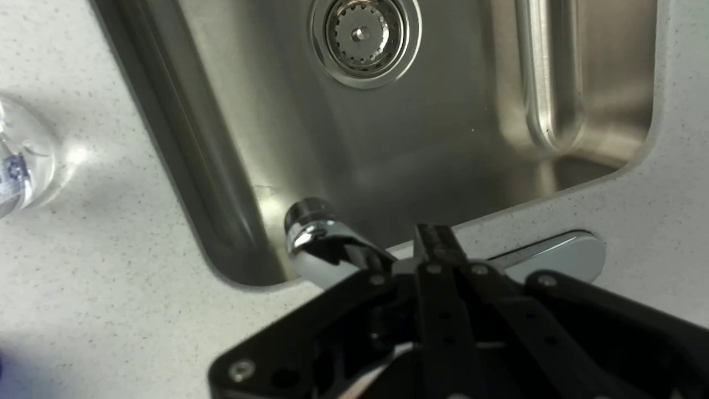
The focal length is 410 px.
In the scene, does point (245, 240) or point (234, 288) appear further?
point (245, 240)

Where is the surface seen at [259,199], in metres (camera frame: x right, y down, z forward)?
(-0.101, -0.001, 0.426)

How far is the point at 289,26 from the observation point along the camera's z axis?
1.294 feet

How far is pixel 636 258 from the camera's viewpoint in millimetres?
383

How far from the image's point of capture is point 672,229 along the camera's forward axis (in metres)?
0.379

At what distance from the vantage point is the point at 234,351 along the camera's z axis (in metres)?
0.092

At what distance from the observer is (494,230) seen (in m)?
0.339

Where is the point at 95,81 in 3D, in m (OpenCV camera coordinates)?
(-0.154, -0.070, 0.241)

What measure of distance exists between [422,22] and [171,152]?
28.2 cm

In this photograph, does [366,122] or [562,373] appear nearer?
[562,373]

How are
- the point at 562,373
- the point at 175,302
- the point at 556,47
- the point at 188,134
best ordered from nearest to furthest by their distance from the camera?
the point at 562,373 < the point at 175,302 < the point at 188,134 < the point at 556,47

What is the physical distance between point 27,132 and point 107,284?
111 mm

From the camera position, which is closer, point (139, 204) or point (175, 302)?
point (139, 204)

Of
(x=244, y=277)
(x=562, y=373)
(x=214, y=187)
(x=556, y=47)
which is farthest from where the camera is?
(x=556, y=47)

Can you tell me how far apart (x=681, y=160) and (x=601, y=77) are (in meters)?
0.105

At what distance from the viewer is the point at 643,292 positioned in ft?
1.317

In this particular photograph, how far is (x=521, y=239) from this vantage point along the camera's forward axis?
1.141 feet

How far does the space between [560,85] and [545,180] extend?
0.116m

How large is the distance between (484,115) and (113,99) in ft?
1.209

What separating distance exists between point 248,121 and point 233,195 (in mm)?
75

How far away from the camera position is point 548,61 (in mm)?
432

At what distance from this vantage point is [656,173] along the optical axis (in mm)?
353

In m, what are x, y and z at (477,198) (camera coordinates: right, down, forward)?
(0.124, -0.002, 0.416)
